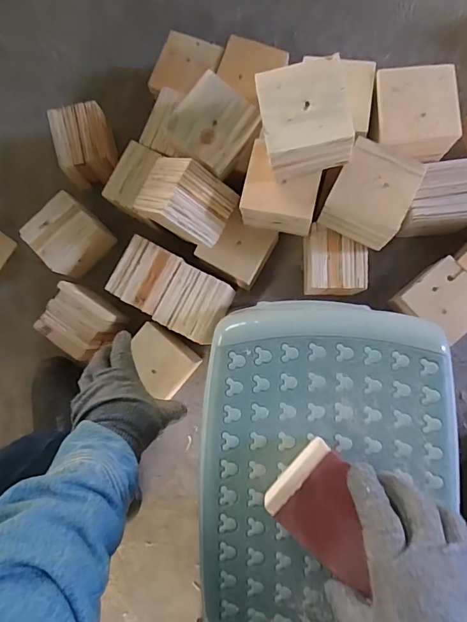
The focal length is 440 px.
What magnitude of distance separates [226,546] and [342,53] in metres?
0.739

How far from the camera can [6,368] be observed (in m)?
0.771

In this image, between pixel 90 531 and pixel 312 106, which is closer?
pixel 90 531

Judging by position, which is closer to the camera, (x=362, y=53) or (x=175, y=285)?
(x=175, y=285)

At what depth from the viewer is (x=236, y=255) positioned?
639 mm

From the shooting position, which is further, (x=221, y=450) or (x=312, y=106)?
(x=312, y=106)

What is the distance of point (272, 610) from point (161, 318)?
0.378m

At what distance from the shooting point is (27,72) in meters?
0.810

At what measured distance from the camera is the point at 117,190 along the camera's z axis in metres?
0.653

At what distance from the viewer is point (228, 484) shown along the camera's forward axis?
0.387 meters

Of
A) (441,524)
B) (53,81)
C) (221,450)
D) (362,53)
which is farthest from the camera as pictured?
(53,81)

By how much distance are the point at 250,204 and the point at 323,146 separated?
126 millimetres

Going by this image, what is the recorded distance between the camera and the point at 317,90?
47.2cm

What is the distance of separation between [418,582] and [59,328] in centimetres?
55.0

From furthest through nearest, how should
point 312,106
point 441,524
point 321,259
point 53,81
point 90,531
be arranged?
point 53,81 > point 321,259 > point 312,106 > point 90,531 > point 441,524

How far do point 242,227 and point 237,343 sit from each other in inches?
11.07

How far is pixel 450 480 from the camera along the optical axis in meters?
0.373

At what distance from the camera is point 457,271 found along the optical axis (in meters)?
0.598

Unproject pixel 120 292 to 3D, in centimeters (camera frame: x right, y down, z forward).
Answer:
(-16.3, -2.6, 63.3)

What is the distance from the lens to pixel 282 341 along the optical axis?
392mm

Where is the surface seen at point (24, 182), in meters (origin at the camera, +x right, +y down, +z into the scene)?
(-0.381, -0.235, 0.800)

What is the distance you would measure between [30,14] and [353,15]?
1.912 feet

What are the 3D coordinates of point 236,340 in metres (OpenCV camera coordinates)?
(0.003, 0.027, 0.397)
